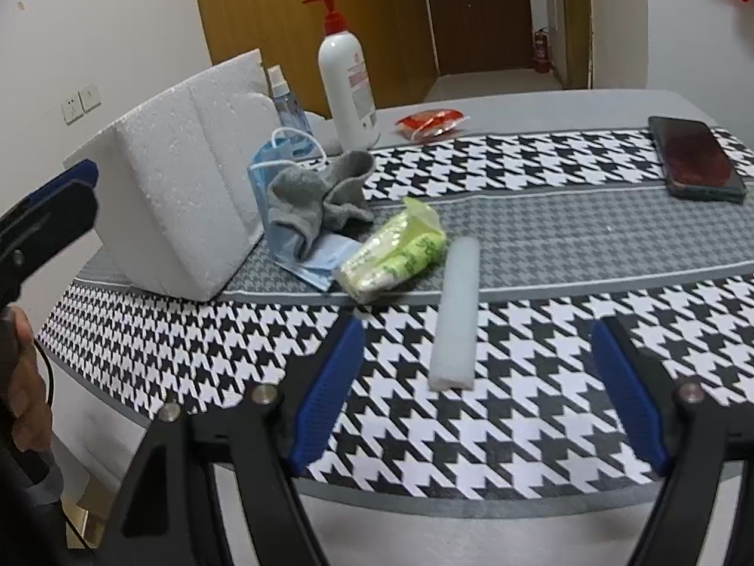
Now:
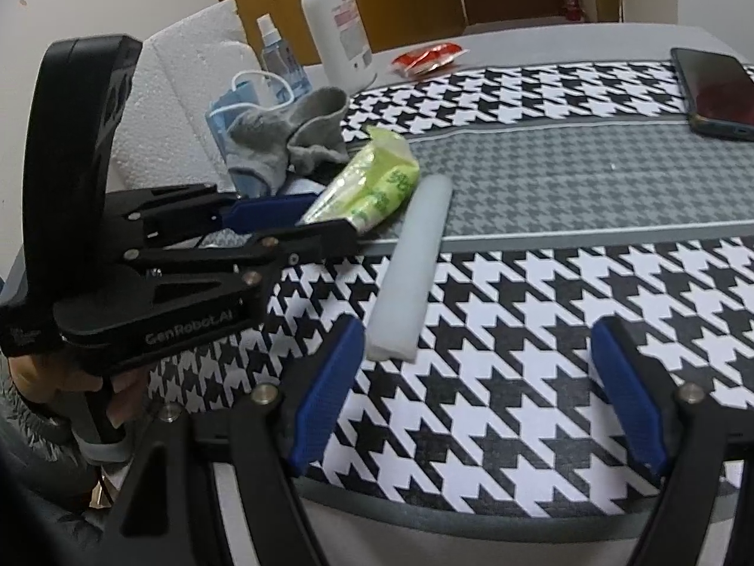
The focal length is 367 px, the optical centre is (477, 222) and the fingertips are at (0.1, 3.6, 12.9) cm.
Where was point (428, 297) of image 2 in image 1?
[476, 338]
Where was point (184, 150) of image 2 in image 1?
[213, 196]
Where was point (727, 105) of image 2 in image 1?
[698, 170]
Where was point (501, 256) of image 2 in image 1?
[529, 303]
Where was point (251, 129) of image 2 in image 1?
[293, 186]
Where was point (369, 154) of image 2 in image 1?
[403, 221]
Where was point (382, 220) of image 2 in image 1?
[410, 277]
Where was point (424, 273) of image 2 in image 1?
[471, 319]
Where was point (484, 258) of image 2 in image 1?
[516, 305]
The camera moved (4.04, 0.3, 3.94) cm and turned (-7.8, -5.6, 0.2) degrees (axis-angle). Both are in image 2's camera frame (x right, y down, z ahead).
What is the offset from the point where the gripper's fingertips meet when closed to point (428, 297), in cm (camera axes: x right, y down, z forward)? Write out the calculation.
Same point in image 1: (476, 338)
Lens distortion: small
Corrected for the turn = (476, 338) rotated by (7.8, 5.6, -0.2) degrees = (512, 285)
Shift in x = 512 - 428 = 84 px
Pixels from centre = 512 - 477 = 35 px
Depth = (focal length * move right - pixels from centre * move ahead) / shift = (367 * 4.04 - 35 * 3.94) / 84 = (1482.68 - 137.9) / 84 = 1344.78 / 84 = 16.0 cm
Right of the camera = (x - centre x) * depth / focal length = (428 - 477) * 16.0 / 367 = -2.1 cm
Down from the camera = (y - centre y) * depth / focal length = (297 - 222) * 16.0 / 367 = 3.3 cm
From the fingertips = (right, down, depth) - fingertips = (-2.1, 3.3, 16.0) - (0.1, 3.6, 12.9) = (-2.2, -0.3, 3.1) cm
Between the fingers? no
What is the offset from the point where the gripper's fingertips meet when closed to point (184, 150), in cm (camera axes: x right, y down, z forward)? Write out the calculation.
Same point in image 1: (213, 196)
Lens distortion: too large to triangulate
Depth ≈ 21.3 cm
Right of the camera ≈ -22.8 cm
Down from the camera ≈ -5.6 cm
From the fingertips = (right, down, depth) - fingertips = (-22.8, -5.6, 21.3) - (0.1, 3.6, 12.9) = (-22.9, -9.2, 8.4) cm
Between the fingers? no
